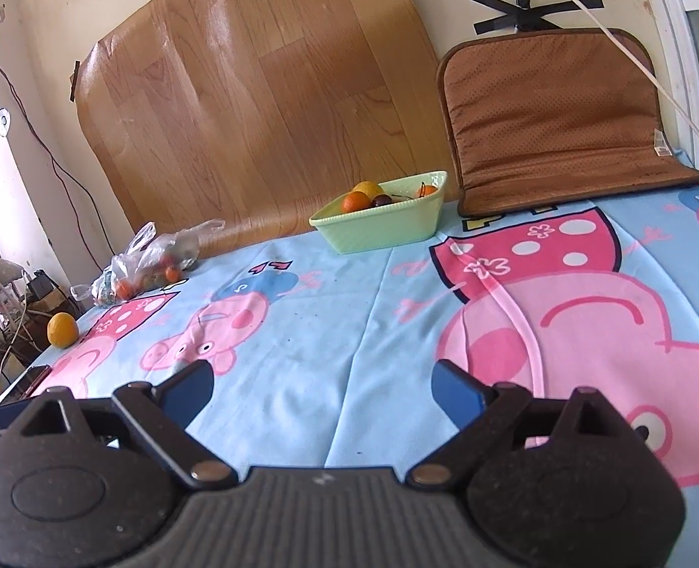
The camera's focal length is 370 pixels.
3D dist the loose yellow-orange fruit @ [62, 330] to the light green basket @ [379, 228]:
56.0 centimeters.
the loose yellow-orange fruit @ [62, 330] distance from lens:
50.7 centimeters.
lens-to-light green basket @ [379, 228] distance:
43.5 centimeters.
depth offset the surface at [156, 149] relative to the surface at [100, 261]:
-17.2 centimeters.
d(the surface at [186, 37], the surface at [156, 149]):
25.0 centimeters.
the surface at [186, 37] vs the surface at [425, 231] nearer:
The surface at [425, 231].
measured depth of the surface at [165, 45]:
53.6 centimeters.
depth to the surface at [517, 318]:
24.9 centimeters.
